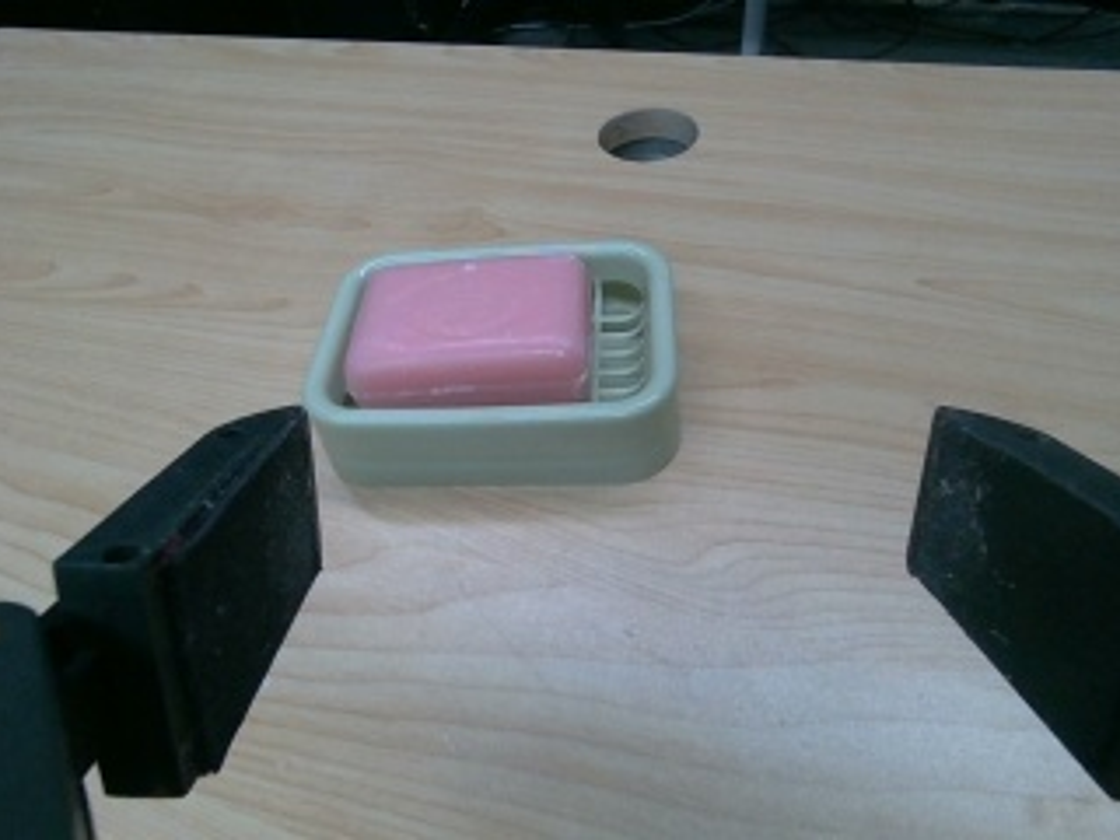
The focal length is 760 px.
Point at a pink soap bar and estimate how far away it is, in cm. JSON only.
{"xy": [467, 327], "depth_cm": 24.1}
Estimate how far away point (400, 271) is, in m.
0.26
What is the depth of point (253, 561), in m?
0.08
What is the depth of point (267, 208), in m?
0.38
